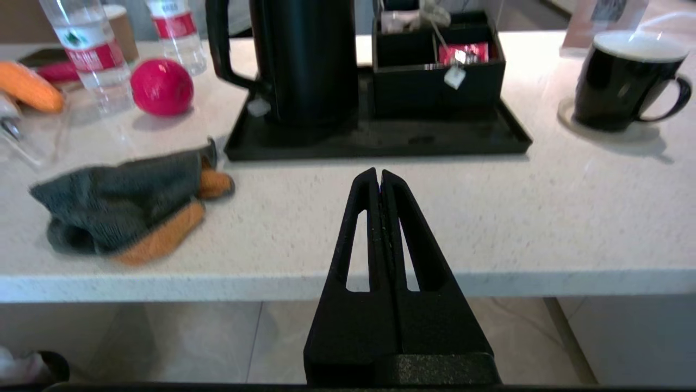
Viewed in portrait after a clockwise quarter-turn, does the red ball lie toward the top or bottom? top
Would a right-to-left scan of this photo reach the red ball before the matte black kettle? no
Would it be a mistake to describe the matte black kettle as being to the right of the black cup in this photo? yes
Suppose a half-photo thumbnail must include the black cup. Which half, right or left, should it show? right
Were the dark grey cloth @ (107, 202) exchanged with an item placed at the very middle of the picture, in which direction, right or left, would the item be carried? left
